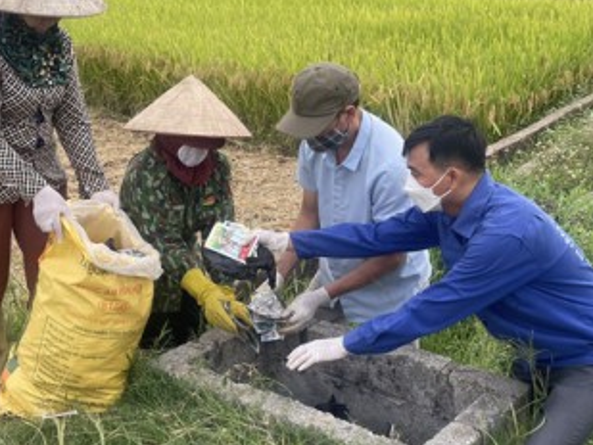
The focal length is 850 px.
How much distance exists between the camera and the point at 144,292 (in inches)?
93.9

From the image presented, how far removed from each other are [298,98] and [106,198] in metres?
0.69

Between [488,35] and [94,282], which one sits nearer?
[94,282]

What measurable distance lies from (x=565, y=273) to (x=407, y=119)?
311cm

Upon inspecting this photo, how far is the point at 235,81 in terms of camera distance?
19.3 ft

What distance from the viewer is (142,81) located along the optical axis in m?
6.58

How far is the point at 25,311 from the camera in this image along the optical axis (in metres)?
3.23

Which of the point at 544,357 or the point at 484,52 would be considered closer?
the point at 544,357

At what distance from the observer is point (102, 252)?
2.25m

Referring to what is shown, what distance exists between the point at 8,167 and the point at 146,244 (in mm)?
479

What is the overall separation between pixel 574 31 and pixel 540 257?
5716 millimetres

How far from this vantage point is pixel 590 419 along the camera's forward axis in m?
2.29

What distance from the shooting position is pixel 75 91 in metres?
2.84

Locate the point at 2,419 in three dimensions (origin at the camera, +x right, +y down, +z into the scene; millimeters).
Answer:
(-863, 578, 2467)

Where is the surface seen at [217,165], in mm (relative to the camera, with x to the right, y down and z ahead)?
(-261, -188, 2794)

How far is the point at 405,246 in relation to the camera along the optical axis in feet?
8.39

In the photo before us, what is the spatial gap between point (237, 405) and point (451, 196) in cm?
80

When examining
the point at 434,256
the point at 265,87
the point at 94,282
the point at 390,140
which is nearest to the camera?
the point at 94,282

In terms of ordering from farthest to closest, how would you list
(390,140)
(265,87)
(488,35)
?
(488,35) > (265,87) > (390,140)

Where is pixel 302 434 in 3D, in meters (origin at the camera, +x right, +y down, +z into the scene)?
(0.01, 0.53, 2.18)

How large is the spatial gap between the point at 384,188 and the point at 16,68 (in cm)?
120

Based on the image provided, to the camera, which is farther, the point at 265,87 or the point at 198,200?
the point at 265,87

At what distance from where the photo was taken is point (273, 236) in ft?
8.57
